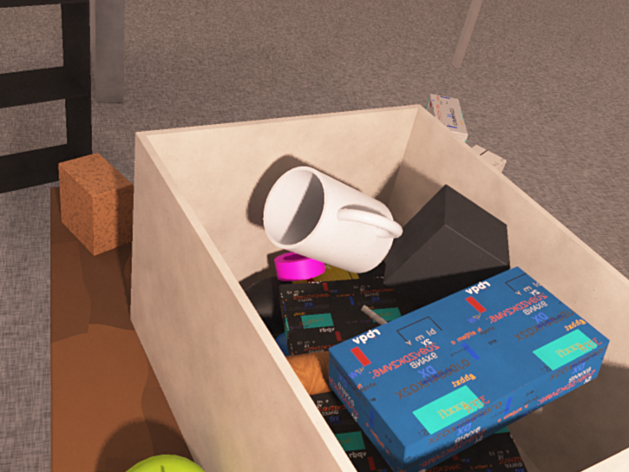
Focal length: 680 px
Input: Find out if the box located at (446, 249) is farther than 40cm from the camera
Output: Yes
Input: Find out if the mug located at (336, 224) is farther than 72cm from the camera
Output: No
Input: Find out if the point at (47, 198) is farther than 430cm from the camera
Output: No
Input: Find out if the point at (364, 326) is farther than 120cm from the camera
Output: No
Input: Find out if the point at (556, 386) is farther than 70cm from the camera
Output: No
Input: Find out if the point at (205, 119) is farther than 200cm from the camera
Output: Yes
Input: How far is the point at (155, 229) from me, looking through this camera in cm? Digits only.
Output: 56.3
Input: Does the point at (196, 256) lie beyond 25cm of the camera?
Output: Yes
